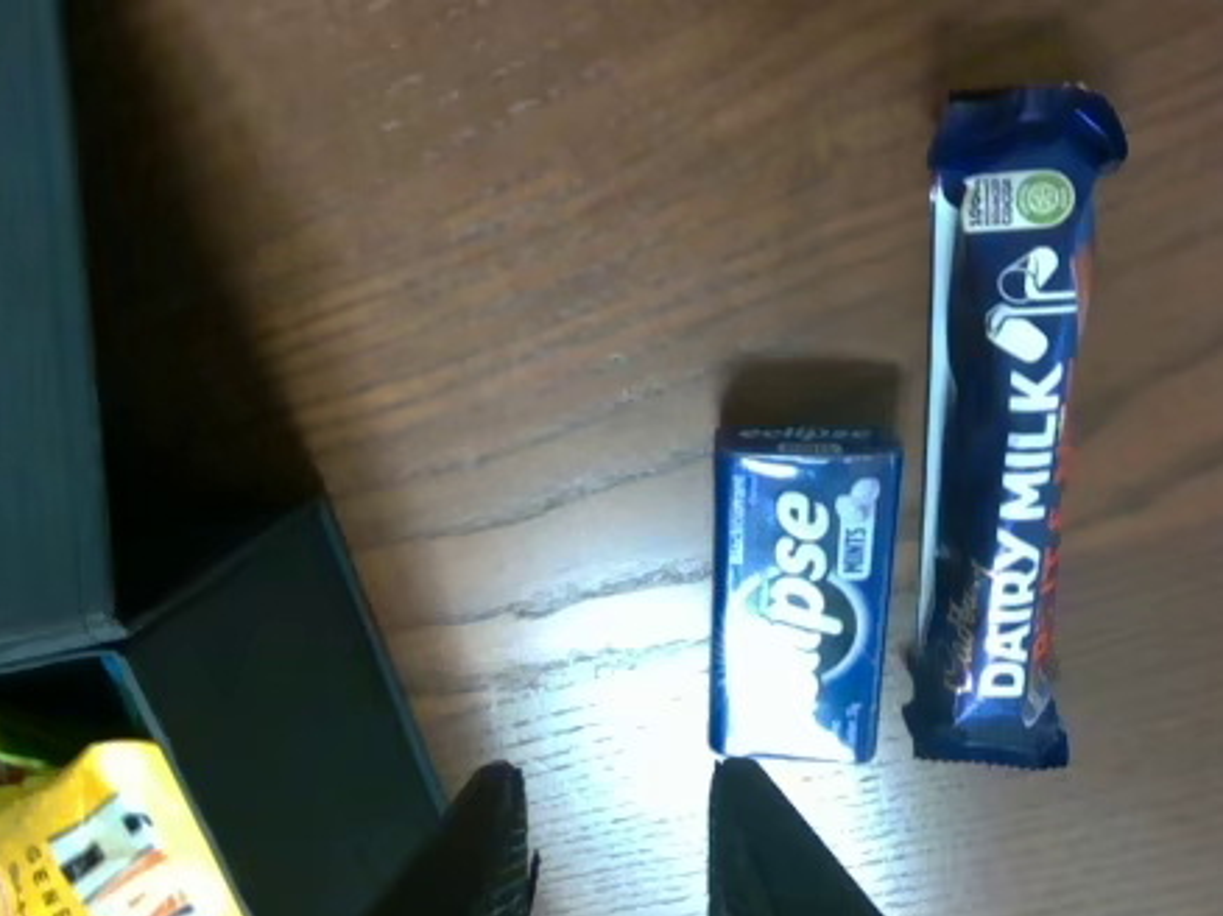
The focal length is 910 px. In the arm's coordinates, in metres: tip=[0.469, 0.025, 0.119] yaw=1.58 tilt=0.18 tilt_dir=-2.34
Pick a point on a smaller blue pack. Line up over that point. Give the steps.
Smaller blue pack: pixel (802, 476)
Where the gripper would land: (678, 486)
Offset right in the image: about 0.027 m
Offset up in the image: about 0.010 m
Image right, in the arm's axes = (cos(yaw), sin(yaw)) = (cos(1.58), sin(1.58)) = (-0.009, 1.000)
Image up, in the arm's axes = (-sin(yaw), cos(yaw)) = (-1.000, -0.009)
Move = offset right * image right + offset up * image up = 0.027 * (-0.009, 1.000) + 0.010 * (-1.000, -0.009) = (-0.010, 0.027) m
New position = tip + move = (0.469, 0.025) + (-0.010, 0.027) = (0.459, 0.052) m
Length of the move = sqrt((-0.010)^2 + 0.027^2) = 0.029 m
Lined up to begin with (within 0.02 m)? 0.029 >= 0.02, so no
